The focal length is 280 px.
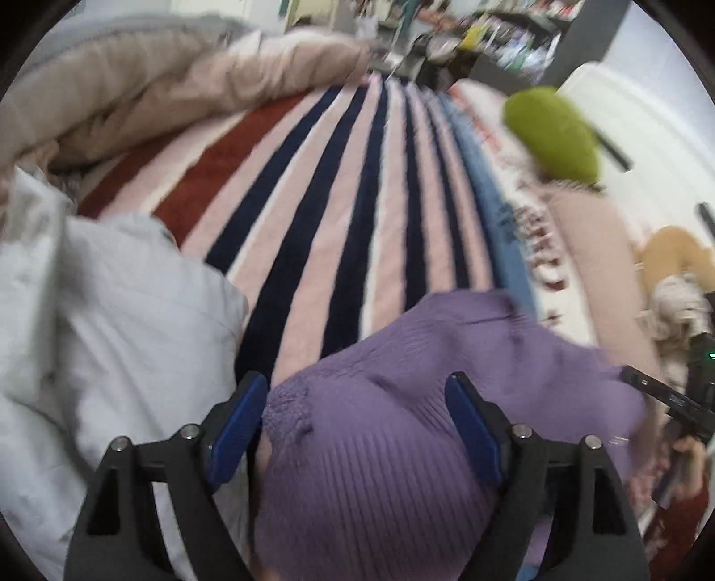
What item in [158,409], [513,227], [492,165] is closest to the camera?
[158,409]

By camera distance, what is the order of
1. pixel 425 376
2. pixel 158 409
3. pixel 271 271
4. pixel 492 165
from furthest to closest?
1. pixel 492 165
2. pixel 271 271
3. pixel 425 376
4. pixel 158 409

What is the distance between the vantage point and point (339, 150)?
1.359 ft

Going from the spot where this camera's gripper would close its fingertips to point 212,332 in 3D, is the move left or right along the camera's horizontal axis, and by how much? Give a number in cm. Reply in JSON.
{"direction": "left", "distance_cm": 8.4}

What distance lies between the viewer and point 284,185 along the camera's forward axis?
0.332 m

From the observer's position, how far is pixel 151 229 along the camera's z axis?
15.2 cm

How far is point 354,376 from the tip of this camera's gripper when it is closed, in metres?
0.080

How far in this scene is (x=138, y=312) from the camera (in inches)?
4.76

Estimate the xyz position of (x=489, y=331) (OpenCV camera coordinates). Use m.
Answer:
(0.143, 0.032, 0.274)

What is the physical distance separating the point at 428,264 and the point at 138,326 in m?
0.303

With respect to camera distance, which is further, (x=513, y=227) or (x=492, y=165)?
(x=492, y=165)

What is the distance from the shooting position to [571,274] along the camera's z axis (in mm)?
419

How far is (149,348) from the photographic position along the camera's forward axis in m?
0.118

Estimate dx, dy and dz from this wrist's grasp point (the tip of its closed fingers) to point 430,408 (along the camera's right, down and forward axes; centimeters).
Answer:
(5.7, 4.8, 6.8)

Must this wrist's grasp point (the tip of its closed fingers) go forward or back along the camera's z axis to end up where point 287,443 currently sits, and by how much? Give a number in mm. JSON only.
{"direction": "forward", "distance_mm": 38}

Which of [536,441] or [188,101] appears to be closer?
[536,441]

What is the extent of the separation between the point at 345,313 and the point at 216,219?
0.184 meters

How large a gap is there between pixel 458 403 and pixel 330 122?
1.838ft

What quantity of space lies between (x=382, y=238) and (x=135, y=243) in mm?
267

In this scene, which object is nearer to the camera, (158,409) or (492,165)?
(158,409)

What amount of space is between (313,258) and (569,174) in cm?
72.2

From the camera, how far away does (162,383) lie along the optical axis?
11.4 centimetres

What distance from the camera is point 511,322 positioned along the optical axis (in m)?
0.291

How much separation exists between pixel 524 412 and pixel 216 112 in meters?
0.657

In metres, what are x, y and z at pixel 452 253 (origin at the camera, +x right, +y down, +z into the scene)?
(0.127, -0.067, 0.351)

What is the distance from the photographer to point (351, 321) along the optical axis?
25.7 cm

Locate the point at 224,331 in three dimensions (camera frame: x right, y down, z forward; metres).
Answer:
(-0.081, 0.017, 0.151)
